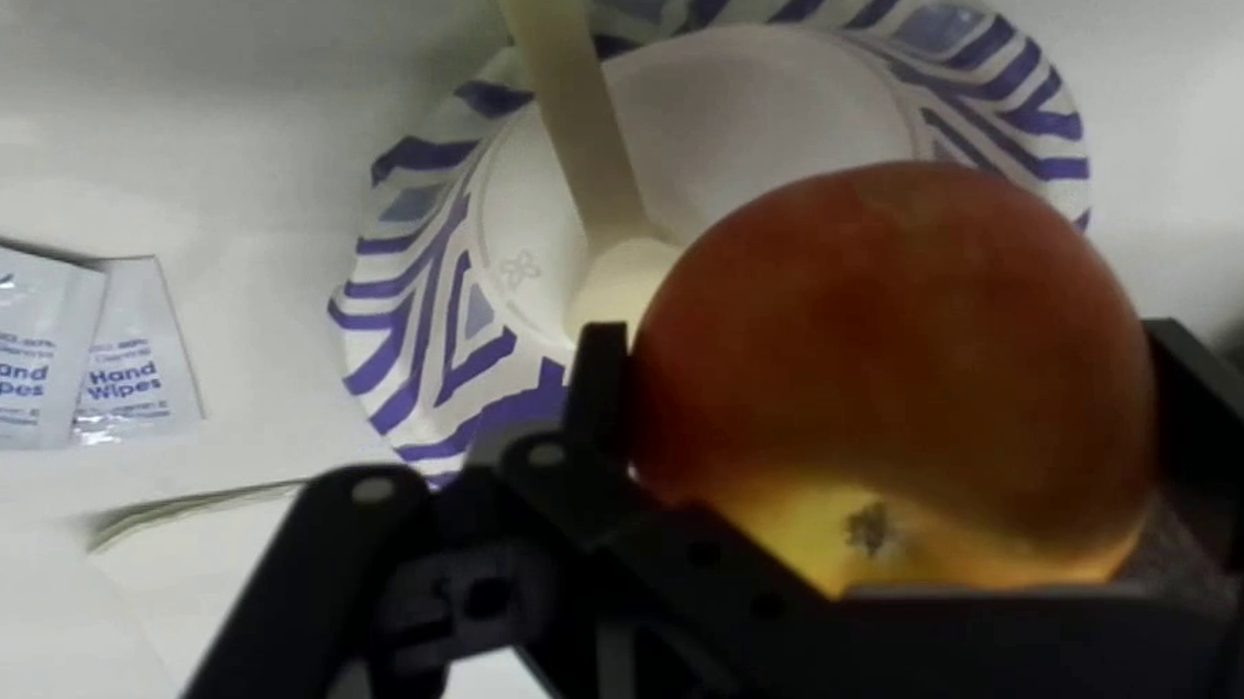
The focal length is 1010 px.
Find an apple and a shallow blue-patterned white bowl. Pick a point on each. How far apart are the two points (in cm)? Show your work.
Apple: at (896, 395), depth ≈ 12.3 cm
Shallow blue-patterned white bowl: at (810, 60), depth ≈ 20.3 cm
Difference across the image ≈ 5.5 cm
Depth difference = 20.3 − 12.3 = 8.0 cm
Total distance = √(difference across the image² + depth difference²) = √(5.5² + 8.0²) = 9.7 cm
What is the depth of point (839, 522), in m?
0.126
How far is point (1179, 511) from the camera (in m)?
0.142
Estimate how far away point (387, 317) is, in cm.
18.3
